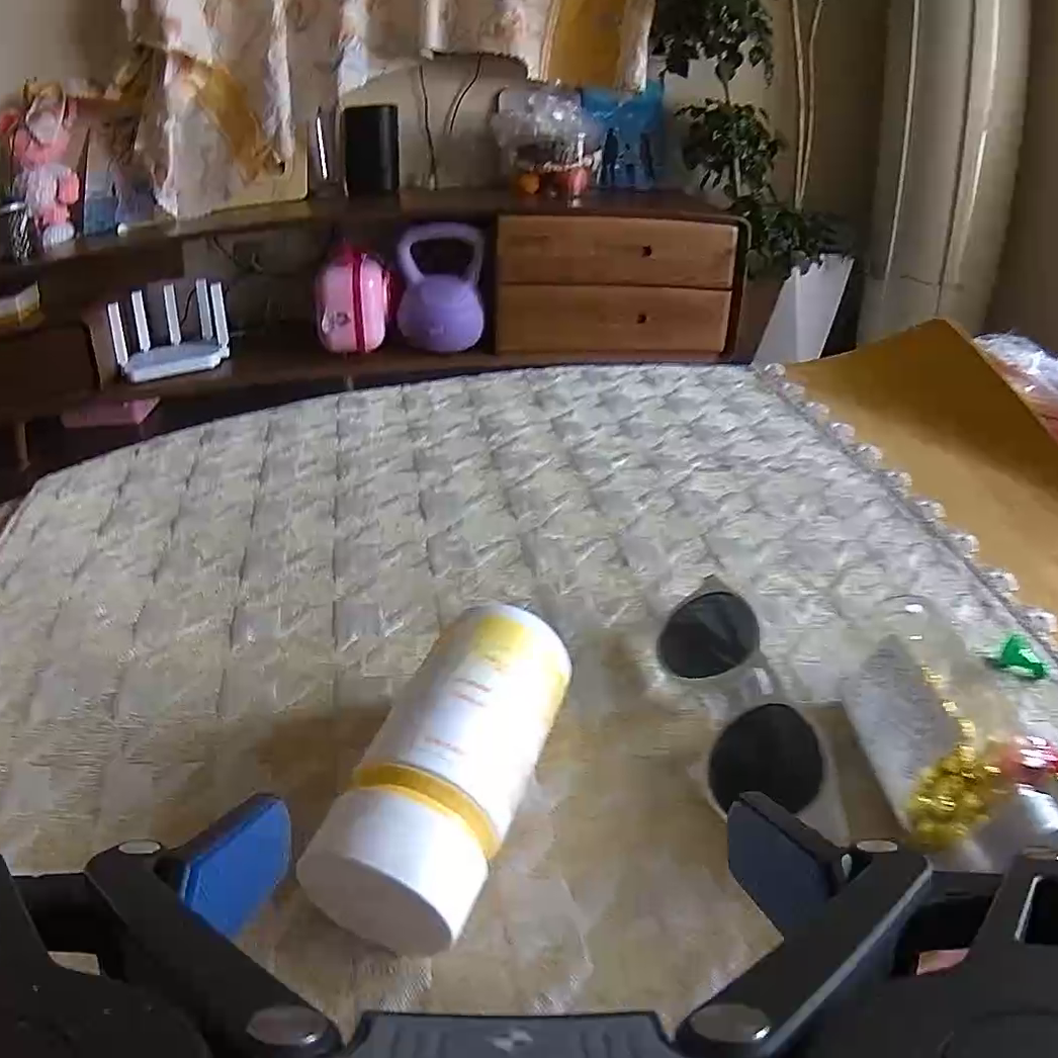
Comparing the quilted cloth and the toppled white-and-yellow bottle, the more distant object is the quilted cloth.
The physical width of the toppled white-and-yellow bottle comes out to 44 millimeters.
